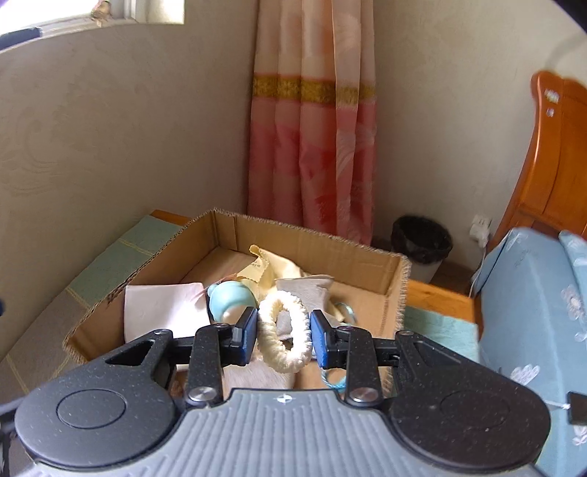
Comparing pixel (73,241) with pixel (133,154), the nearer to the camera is pixel (73,241).
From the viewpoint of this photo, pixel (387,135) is 94.0 centimeters away.
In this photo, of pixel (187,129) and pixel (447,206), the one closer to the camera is pixel (187,129).
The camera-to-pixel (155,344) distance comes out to 8.1 centimeters.
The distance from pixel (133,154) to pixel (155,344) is 43.8 centimeters.
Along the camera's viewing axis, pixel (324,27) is 50.1 centimeters out.
